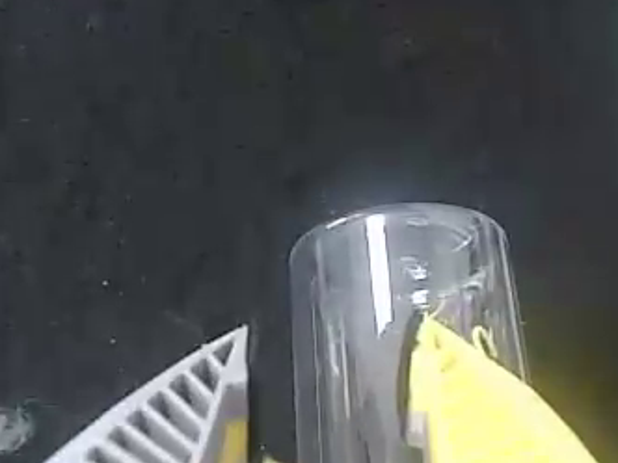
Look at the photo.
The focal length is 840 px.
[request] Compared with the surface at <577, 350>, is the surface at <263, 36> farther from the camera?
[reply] yes
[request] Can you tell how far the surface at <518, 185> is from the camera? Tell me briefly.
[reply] The surface at <518, 185> lies at roughly 19.3 cm from the camera.
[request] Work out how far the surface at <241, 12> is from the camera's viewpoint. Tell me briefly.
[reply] From the lens, the surface at <241, 12> is about 21.8 cm away.
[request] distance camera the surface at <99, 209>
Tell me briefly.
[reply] The estimated depth of the surface at <99, 209> from the camera is 19.5 cm.
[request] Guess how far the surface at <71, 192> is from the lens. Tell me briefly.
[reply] The surface at <71, 192> is at a depth of 19.7 cm.
